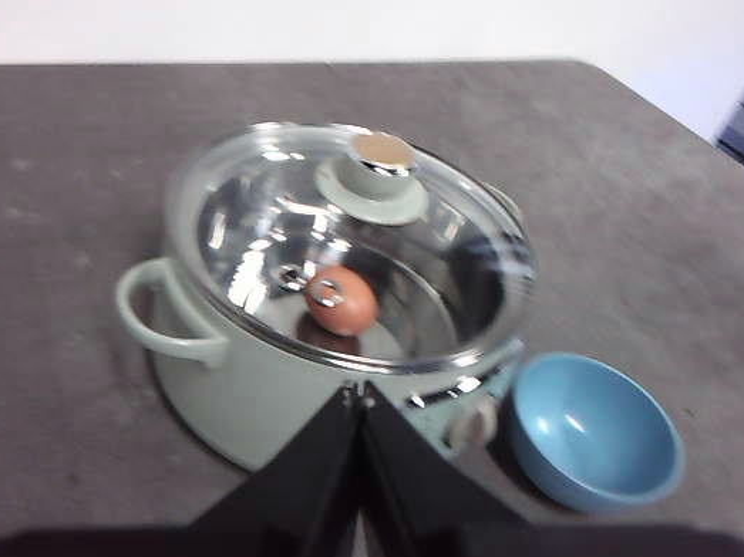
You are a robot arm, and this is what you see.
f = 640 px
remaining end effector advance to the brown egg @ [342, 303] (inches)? 11.5 inches
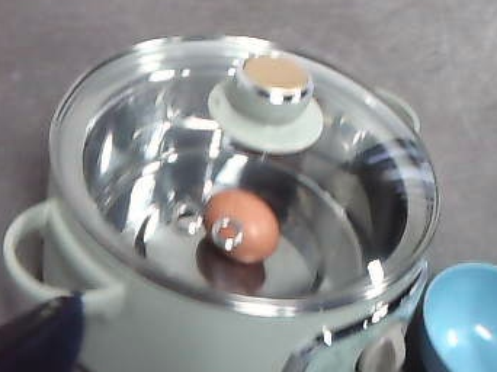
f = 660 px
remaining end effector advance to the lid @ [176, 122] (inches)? 12.9 inches
